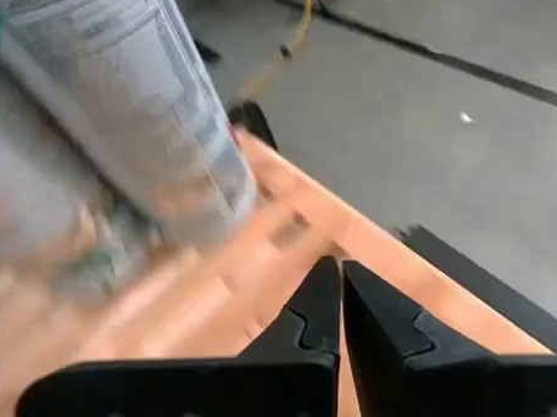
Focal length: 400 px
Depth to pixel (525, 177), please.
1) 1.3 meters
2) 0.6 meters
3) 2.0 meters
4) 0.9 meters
1)
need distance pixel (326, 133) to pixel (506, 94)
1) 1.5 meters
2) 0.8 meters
2)
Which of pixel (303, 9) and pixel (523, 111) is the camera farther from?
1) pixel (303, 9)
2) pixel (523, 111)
1)
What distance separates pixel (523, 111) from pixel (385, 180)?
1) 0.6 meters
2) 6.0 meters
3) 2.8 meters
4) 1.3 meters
1)
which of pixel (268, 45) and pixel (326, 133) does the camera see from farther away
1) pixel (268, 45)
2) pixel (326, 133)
1)
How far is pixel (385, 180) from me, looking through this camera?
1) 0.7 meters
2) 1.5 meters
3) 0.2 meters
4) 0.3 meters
2)
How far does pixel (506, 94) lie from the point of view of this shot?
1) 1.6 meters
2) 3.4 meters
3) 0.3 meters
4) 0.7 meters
1)
